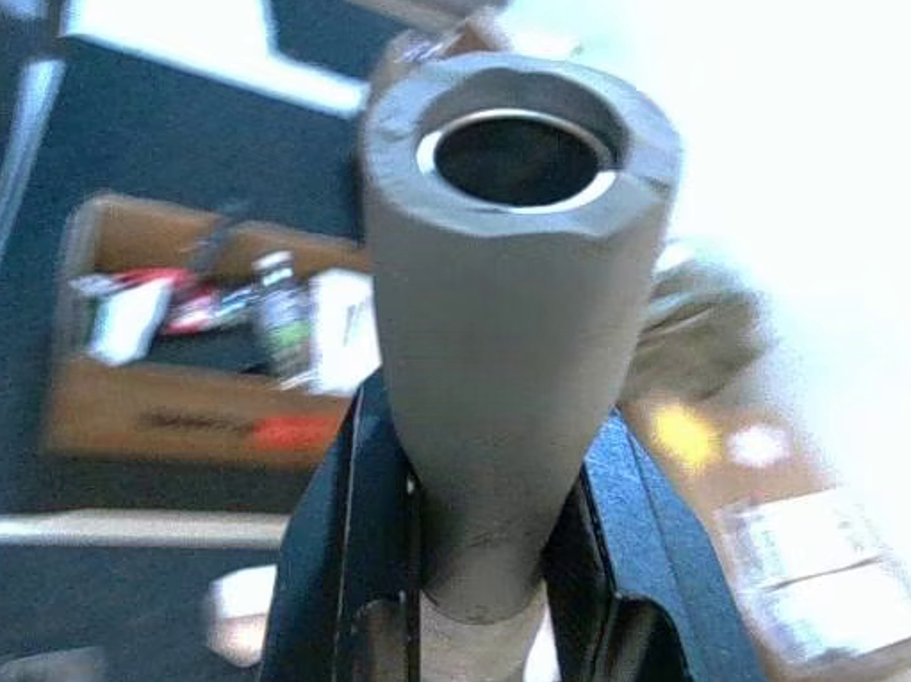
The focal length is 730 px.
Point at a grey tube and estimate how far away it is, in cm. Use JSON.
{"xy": [521, 175], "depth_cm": 7.1}
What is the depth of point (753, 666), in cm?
6.3
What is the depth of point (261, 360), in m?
1.012
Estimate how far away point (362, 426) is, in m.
0.080
